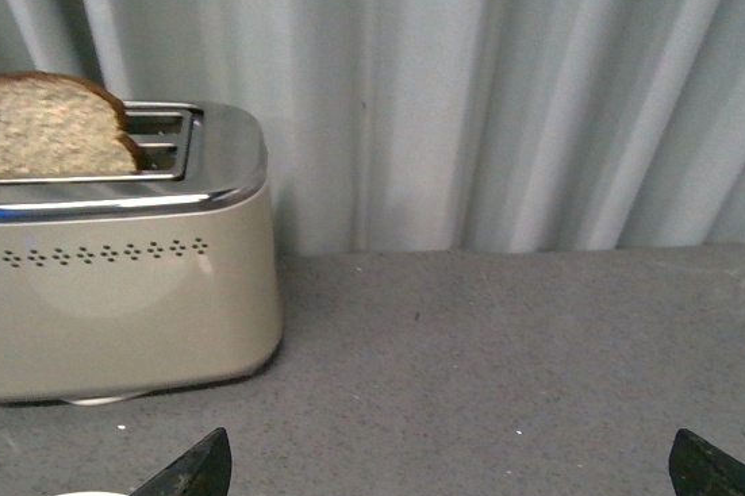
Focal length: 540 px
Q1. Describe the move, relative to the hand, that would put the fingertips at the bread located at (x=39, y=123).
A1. Shift 0.226m left, 0.012m up and 0.268m forward.

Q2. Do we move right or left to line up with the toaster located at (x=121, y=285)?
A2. Easy: left.

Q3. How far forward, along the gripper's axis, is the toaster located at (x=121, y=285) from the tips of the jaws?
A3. Estimated 0.237m.

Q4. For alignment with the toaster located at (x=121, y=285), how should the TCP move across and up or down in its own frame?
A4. The gripper should go 0.187m left and 0.084m down.

